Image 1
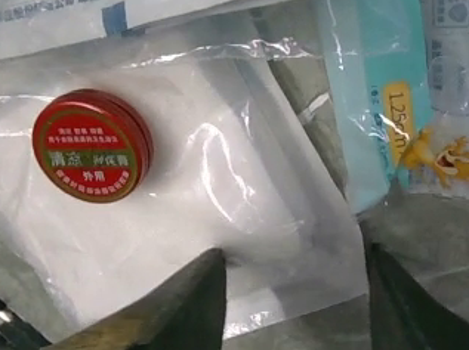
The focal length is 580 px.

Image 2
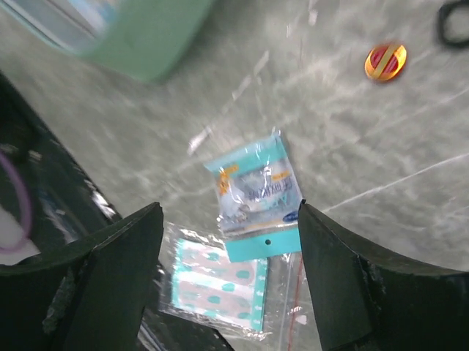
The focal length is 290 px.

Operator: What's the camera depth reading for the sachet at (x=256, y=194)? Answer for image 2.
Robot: Roughly 0.231 meters
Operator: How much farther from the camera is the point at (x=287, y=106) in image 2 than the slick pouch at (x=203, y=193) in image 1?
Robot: 0.088 meters
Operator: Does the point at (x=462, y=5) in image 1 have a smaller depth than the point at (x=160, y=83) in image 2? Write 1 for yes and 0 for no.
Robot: 1
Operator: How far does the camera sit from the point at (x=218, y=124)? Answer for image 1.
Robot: Roughly 0.134 meters
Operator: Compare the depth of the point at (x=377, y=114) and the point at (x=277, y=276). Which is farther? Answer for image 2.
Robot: The point at (x=277, y=276)
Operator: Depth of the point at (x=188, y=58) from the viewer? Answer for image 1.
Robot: Roughly 0.126 meters
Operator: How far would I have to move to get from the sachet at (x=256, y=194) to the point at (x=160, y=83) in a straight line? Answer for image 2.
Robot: Roughly 0.140 meters
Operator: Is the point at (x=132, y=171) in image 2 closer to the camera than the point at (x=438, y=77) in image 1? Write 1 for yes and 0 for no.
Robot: 0
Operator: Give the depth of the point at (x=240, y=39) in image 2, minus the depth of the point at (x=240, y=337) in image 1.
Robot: 0.067 meters
